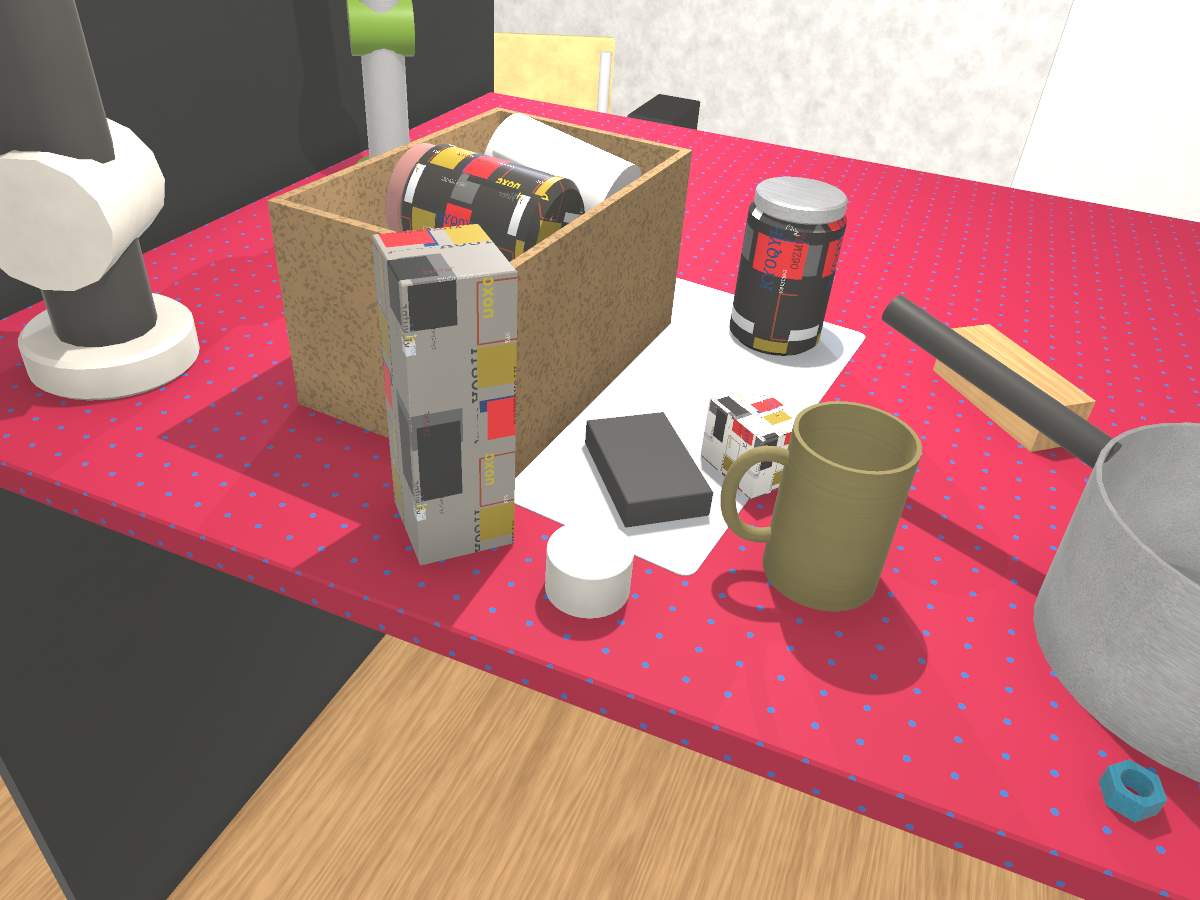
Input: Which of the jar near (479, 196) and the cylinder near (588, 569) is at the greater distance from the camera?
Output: The jar.
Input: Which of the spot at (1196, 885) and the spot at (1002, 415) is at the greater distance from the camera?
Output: The spot at (1002, 415).
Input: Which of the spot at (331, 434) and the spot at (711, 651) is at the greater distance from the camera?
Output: The spot at (331, 434).
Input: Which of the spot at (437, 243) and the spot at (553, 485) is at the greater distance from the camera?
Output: The spot at (553, 485).
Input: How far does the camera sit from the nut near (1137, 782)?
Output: Around 48.6cm.
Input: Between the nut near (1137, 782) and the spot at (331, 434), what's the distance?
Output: Around 57.6cm.
